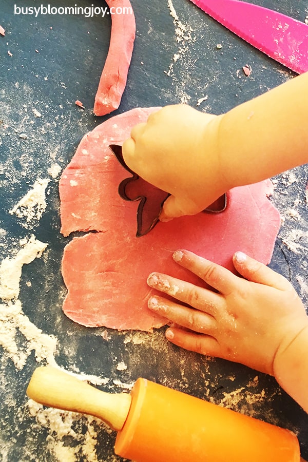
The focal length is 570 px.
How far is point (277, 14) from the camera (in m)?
0.426
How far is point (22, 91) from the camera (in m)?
0.402
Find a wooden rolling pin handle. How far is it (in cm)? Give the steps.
Position in the image: (78, 397)
Opposite edges: (31, 379), (127, 414)
Size in pixels = √((127 - 31)² + (414 - 379)²) = 102 px
Physical size ≈ 5.9 cm
Depth = focal length · physical size / size in pixels = 570 · 5.9 / 102 = 33.0 cm
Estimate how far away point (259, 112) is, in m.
0.305
